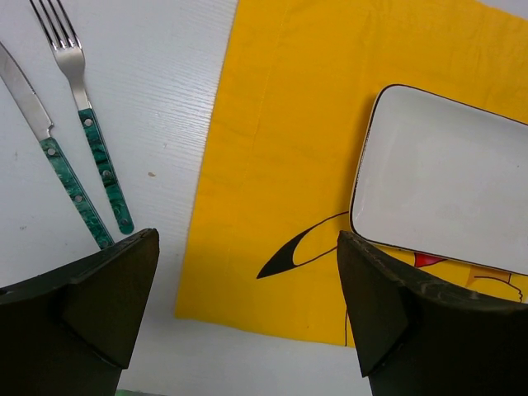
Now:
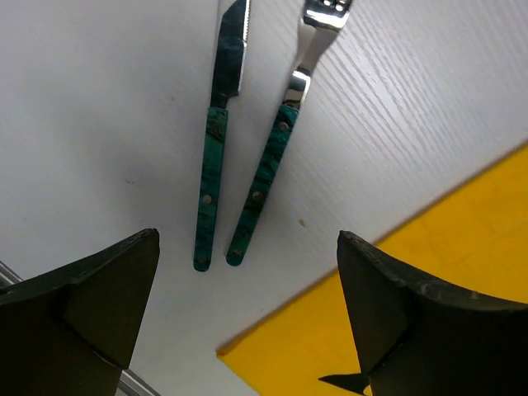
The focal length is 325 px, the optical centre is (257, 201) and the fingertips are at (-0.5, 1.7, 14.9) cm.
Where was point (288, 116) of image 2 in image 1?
[86, 114]
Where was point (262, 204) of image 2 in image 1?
[114, 176]
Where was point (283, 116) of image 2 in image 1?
[84, 116]
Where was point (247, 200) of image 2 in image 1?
[102, 180]
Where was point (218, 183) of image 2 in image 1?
[77, 183]
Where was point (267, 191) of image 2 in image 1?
[110, 166]
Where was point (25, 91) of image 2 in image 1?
out of view
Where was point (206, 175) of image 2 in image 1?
[67, 183]
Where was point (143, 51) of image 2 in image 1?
out of view
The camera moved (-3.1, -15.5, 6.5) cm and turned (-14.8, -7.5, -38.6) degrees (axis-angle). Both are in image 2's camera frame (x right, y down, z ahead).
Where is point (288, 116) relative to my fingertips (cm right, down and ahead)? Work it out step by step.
Match in image 1: (86, 114)
Lens distortion: small
Without the rotation = (86, 114) rotated by (14.8, 7.5, 38.6) degrees = (241, -60)
Parallax in y = -60 - 116 = -176 px
Pixels from centre = -60 - 201 = -261 px
Depth = (focal length · move down - pixels from centre · move ahead) / parallax = (325 · (-15.5) - (-261) · 6.5) / (-176) = (-5037.5 - (-1696.5)) / (-176) = -3341 / (-176) = 19.0 cm
Right of the camera = (x - centre x) · depth / focal length = (288 - 257) · 19.0 / 325 = 1.8 cm
Down from the camera = (y - centre y) · depth / focal length = (116 - 201) · 19.0 / 325 = -5.0 cm
From the fingertips = (right, down, depth) - fingertips = (1.8, -5.0, 19.0) - (-0.5, 1.7, 14.9) = (2.3, -6.7, 4.1) cm
Between the fingers? no
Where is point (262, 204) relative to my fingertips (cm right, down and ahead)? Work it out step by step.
Match in image 1: (114, 176)
Lens distortion: small
Without the rotation = (114, 176) rotated by (14.8, 7.5, 38.6) degrees = (226, 21)
Parallax in y = 21 - 204 = -183 px
Pixels from centre = 21 - 201 = -180 px
Depth = (focal length · move down - pixels from centre · move ahead) / parallax = (325 · (-15.5) - (-180) · 6.5) / (-183) = (-5037.5 - (-1170)) / (-183) = -3867.5 / (-183) = 21.1 cm
Right of the camera = (x - centre x) · depth / focal length = (262 - 257) · 21.1 / 325 = 0.3 cm
Down from the camera = (y - centre y) · depth / focal length = (204 - 201) · 21.1 / 325 = 0.2 cm
From the fingertips = (right, down, depth) - fingertips = (0.3, 0.2, 21.1) - (-0.5, 1.7, 14.9) = (0.8, -1.5, 6.2) cm
Between the fingers? no
